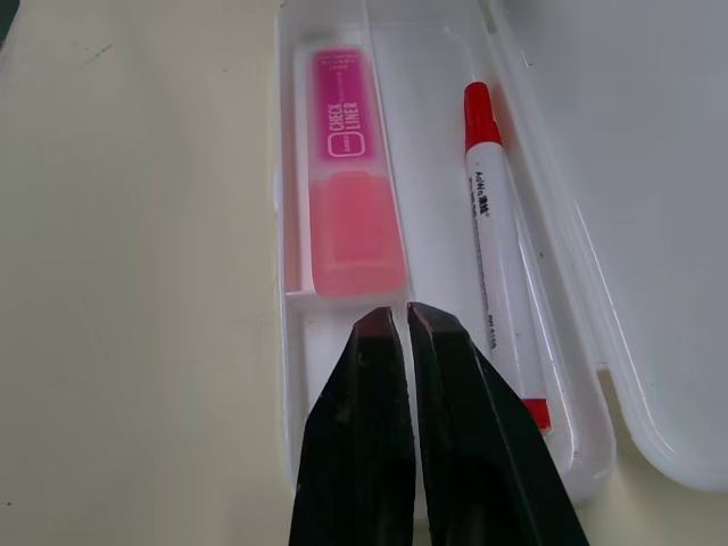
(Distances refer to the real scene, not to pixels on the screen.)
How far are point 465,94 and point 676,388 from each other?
0.401ft

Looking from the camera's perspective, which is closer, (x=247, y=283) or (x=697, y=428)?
(x=697, y=428)

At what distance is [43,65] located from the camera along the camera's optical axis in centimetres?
19.1

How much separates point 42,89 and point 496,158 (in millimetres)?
189

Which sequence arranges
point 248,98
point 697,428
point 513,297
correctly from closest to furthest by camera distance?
point 697,428
point 513,297
point 248,98

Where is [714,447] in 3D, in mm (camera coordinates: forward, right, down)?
(108, 88, 43)

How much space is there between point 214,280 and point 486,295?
0.091 metres

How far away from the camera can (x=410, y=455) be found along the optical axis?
61 millimetres

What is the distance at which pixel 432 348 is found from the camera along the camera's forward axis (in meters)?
0.076

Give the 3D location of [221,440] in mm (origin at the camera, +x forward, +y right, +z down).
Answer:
(131, -40, 49)

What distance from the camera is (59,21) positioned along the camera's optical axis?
0.203m

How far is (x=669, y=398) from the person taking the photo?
0.383 ft

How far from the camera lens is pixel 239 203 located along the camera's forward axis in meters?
0.163

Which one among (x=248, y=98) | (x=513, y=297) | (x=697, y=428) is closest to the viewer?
(x=697, y=428)

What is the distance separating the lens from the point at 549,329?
0.465 feet

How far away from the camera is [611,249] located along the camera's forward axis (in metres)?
0.137

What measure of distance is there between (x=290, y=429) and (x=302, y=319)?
34 mm

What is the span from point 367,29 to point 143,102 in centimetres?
10.2

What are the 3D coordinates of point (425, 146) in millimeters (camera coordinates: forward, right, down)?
(172, 27, -50)

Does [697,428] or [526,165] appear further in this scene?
[526,165]

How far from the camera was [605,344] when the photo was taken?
0.435 feet

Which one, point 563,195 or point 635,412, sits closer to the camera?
point 635,412

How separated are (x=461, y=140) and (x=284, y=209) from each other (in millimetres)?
74
